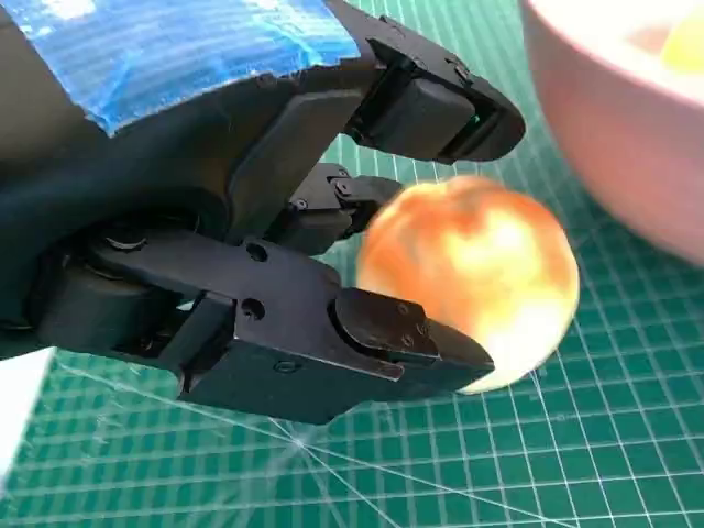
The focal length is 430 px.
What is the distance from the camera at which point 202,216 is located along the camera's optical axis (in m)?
0.071

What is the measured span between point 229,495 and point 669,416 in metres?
0.154

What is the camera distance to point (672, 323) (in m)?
0.151

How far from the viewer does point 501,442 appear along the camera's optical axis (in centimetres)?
14.6

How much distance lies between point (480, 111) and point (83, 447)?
0.207 m

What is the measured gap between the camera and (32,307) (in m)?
0.062

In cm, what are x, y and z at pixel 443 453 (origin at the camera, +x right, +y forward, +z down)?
(3.2, 14.9, 6.5)

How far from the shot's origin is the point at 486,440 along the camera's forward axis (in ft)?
0.483

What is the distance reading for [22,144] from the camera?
4.9 centimetres

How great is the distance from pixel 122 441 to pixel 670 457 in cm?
20.4

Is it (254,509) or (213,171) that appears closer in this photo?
(213,171)

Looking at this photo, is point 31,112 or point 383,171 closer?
point 31,112

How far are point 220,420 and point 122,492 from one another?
0.047 m

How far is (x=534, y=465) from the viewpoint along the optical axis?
14.0 cm

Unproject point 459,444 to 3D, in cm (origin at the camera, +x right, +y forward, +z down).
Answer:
(3.8, 14.9, 6.2)

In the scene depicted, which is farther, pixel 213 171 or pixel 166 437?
pixel 166 437

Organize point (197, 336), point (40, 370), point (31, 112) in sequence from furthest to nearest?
point (40, 370)
point (197, 336)
point (31, 112)

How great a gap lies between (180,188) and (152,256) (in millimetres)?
11

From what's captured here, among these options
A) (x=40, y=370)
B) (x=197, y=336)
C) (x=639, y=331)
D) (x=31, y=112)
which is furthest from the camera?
(x=40, y=370)

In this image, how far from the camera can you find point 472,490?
0.140 meters

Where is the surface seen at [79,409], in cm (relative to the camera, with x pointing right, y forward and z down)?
(-12.6, 19.8, 6.6)

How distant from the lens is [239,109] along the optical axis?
6.0 cm

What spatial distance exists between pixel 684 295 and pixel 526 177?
8.1cm
